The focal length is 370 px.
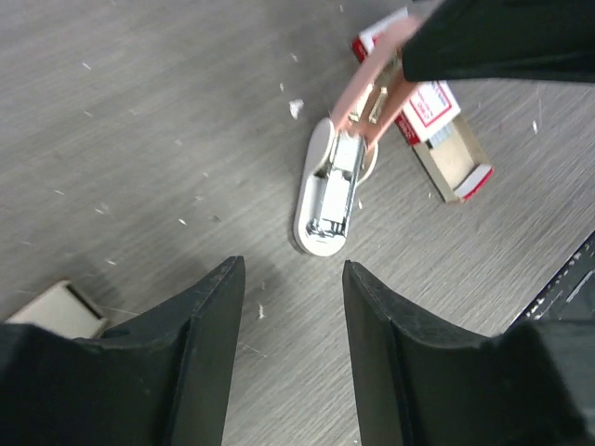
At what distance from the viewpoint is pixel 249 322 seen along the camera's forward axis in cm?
17.6

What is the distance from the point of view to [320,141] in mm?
182

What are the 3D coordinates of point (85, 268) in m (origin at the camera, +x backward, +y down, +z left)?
(-0.152, 0.018, 0.089)

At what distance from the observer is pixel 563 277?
0.261 meters

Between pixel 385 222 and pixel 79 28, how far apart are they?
0.175 meters

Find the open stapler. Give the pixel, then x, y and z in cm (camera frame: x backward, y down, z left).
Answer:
[330,190], at (-17.8, -1.6, -1.6)

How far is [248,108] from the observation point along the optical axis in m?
0.182

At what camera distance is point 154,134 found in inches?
6.49

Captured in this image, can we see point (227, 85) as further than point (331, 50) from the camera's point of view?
No

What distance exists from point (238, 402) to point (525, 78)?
175mm

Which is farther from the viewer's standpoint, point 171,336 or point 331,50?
point 331,50

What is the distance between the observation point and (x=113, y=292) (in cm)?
15.5

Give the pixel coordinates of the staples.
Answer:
[442,136]

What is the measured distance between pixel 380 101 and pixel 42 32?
0.480 ft

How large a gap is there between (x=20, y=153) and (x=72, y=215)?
3.1 centimetres

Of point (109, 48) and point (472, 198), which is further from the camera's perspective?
point (472, 198)

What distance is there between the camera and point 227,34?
179 millimetres

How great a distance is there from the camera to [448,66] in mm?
118

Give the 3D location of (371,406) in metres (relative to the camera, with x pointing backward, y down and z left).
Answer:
(-0.094, 0.047, -0.019)
